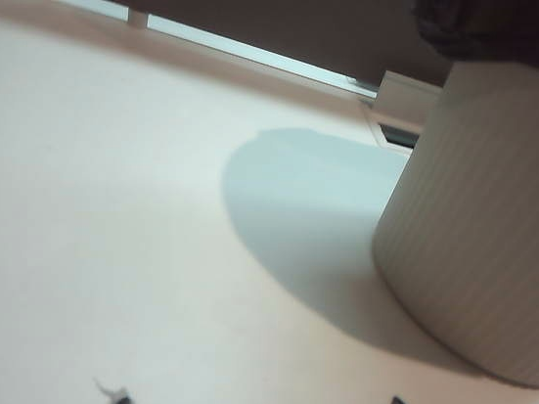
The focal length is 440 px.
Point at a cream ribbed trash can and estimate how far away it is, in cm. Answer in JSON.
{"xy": [490, 240], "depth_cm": 24.5}
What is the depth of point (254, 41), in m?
0.57
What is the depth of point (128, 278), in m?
0.26
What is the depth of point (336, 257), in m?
0.34
